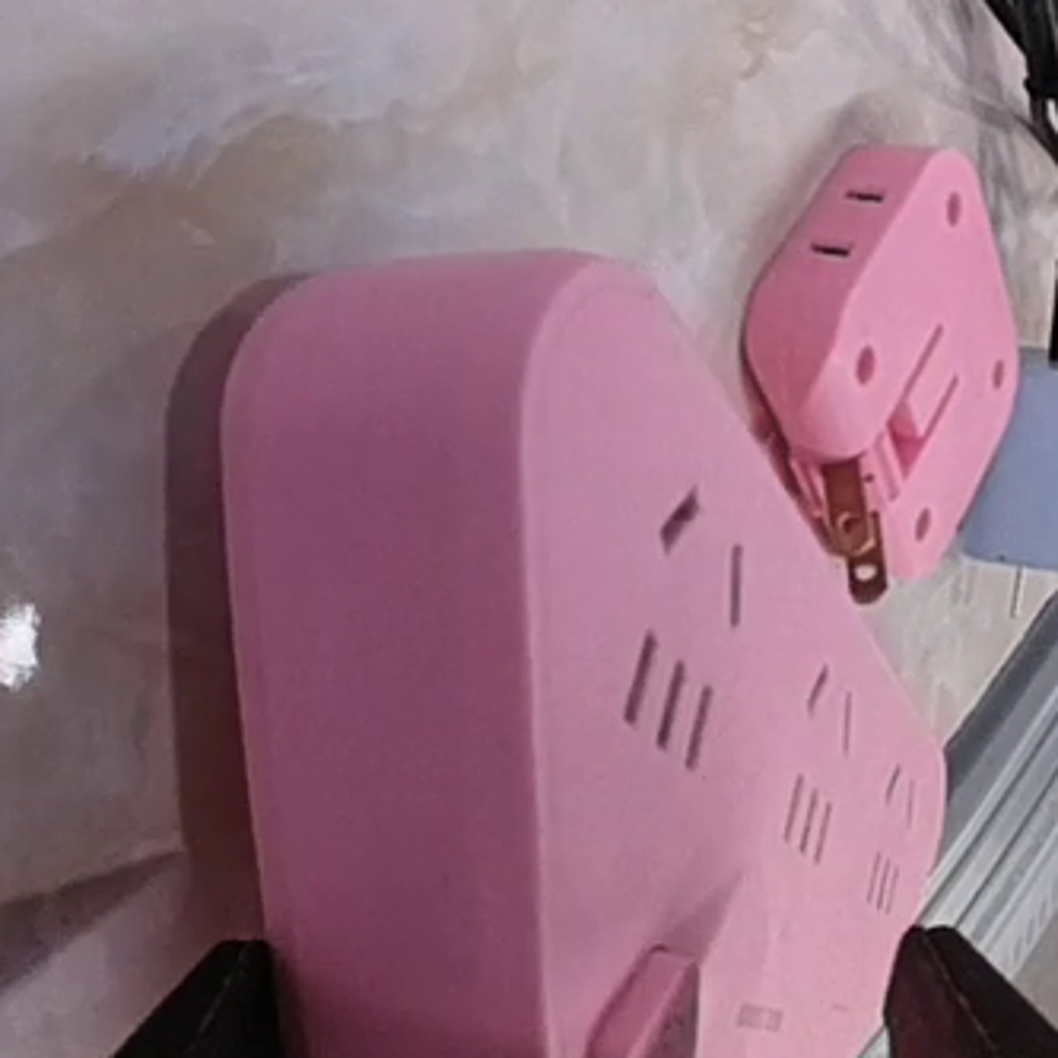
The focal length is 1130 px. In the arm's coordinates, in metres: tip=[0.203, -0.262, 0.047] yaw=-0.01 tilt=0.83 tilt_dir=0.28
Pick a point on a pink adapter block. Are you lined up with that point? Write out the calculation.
Pink adapter block: pixel (881, 351)
Where the gripper would land if lowered vertically: (586, 989)
Error right in the image ≈ 0.093 m
Error up in the image ≈ 0.044 m
Image right, in the arm's axes = (cos(yaw), sin(yaw)) = (cos(-0.01), sin(-0.01)) = (1.000, -0.010)
Image up, in the arm's axes = (-sin(yaw), cos(yaw)) = (0.010, 1.000)
Move = error right · image right + error up · image up = 0.093 · (1.000, -0.010) + 0.044 · (0.010, 1.000) = (0.093, 0.043) m
Goal = tip + move = (0.203, -0.262) + (0.093, 0.043) = (0.296, -0.219) m
Distance to move = √(0.093² + 0.043²) = 0.102 m
Lined up (within 0.02 m)? 0.102 ≥ 0.02, so no
